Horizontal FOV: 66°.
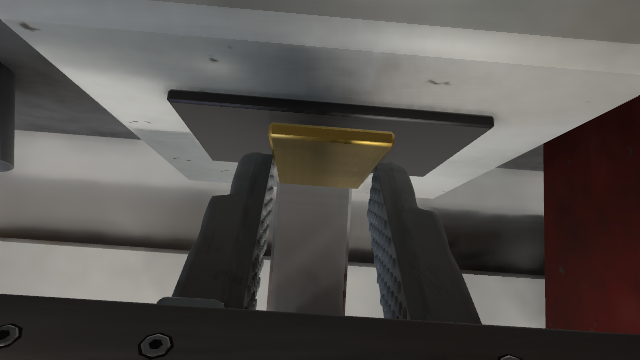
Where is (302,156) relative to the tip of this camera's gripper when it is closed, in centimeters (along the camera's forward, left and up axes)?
(-2.0, 0.6, 0.8)

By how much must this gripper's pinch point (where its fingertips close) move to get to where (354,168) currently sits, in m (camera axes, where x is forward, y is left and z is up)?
(-0.009, -0.010, 0.005)

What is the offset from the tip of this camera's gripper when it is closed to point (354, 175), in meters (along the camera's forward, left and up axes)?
(0.003, -0.011, 0.003)

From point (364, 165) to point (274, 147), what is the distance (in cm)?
3.0

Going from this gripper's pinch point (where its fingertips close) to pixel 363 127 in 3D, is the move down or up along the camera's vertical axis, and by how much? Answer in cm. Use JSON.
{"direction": "up", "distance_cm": 2.2}

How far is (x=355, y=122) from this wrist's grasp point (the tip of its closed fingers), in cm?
3.5

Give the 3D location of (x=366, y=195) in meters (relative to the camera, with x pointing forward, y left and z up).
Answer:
(0.562, -0.053, -0.018)

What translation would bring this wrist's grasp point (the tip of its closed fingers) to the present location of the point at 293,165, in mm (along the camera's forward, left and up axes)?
(-7, 9, 6)

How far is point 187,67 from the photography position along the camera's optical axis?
158 mm

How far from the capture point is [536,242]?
1.845 ft

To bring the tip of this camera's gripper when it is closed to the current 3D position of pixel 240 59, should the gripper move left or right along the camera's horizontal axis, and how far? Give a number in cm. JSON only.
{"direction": "left", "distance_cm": 2.5}

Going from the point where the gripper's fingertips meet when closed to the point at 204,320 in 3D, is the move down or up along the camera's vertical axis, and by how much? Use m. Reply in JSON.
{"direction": "down", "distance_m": 0.019}

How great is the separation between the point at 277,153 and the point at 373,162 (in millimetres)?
28

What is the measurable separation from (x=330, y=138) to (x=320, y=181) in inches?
2.31

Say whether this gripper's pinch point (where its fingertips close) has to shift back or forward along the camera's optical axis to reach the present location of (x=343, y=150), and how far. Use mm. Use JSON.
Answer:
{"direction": "back", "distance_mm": 31}

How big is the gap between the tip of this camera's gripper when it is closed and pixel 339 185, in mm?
25

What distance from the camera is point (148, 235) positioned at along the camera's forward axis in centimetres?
54.1

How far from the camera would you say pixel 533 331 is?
0.253 ft

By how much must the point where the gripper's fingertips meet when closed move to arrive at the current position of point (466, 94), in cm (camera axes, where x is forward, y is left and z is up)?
(0.1, -4.8, 3.0)

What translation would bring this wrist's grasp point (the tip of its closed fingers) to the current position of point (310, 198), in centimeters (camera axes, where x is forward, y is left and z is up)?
(16.1, 0.7, -1.1)
